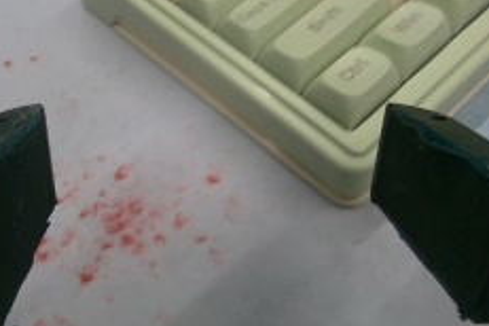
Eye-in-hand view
**To put the keyboard seen at (320,13) dead centre, is aiming the camera a bit more to the left the correct fix?**
no

**Moving sideways, through which edge could the Ctrl key seen at (348,92) leave the frame after the shorter trip: left or right?**
right

